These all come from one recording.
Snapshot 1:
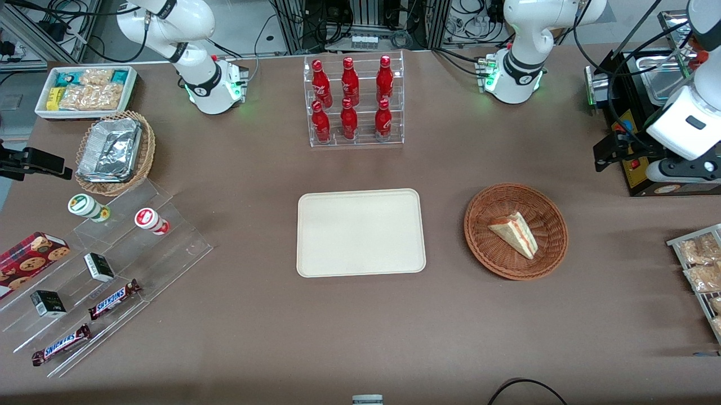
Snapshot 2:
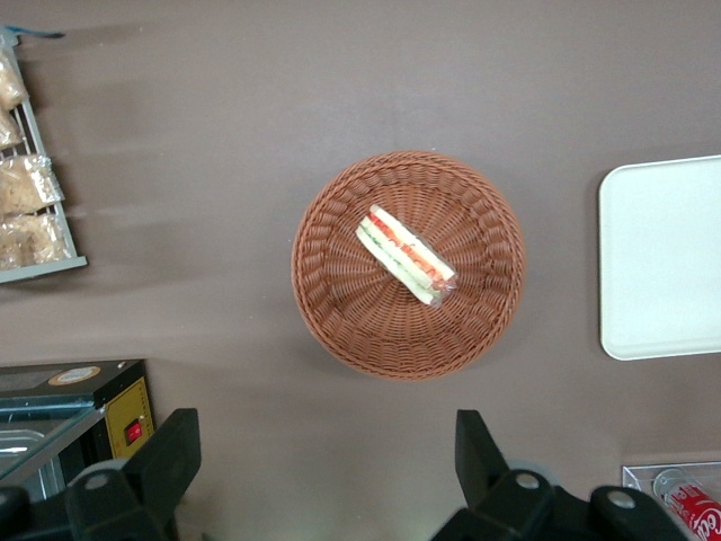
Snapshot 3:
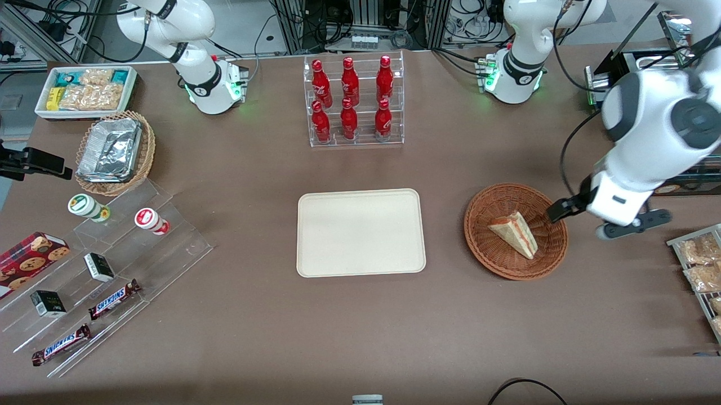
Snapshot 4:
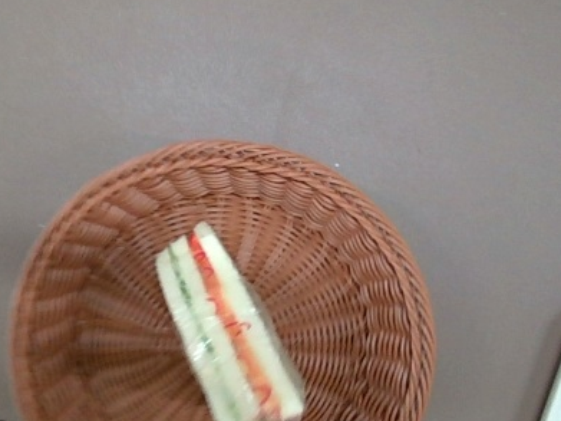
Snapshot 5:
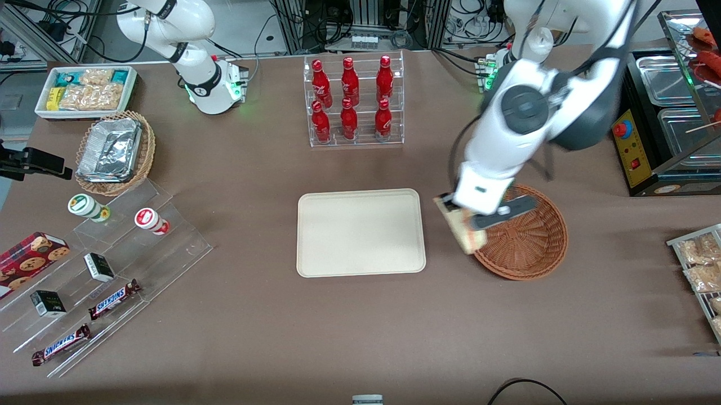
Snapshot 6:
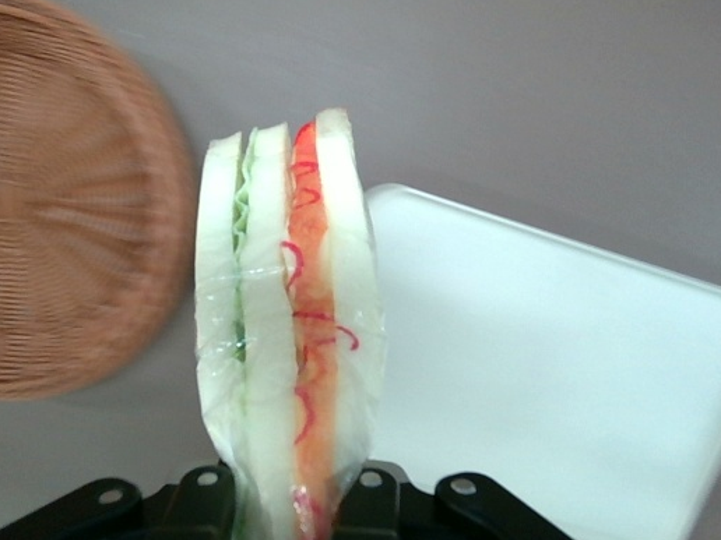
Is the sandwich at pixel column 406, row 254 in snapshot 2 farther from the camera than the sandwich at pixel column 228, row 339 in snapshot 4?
yes
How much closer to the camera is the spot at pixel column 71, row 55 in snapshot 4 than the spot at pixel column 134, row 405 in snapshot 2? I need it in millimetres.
206mm
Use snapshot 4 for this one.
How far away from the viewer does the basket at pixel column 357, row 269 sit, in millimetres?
about 410mm
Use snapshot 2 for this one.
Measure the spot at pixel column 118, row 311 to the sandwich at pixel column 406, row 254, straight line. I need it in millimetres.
about 433mm
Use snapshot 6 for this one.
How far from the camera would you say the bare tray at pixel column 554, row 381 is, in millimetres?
about 476mm
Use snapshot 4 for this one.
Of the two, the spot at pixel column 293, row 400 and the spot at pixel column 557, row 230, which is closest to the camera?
the spot at pixel column 293, row 400
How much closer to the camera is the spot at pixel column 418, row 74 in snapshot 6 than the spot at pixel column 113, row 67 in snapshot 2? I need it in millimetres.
151mm
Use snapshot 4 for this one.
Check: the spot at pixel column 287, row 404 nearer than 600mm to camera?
yes
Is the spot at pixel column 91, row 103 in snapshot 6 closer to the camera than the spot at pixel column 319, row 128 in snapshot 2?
yes
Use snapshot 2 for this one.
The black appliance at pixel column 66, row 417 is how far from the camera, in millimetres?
about 525mm
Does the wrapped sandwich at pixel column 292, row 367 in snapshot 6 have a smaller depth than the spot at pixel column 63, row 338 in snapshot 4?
yes
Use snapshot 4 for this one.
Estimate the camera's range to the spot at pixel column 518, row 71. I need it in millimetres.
about 435mm
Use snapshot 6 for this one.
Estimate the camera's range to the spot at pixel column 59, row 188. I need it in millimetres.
about 406mm
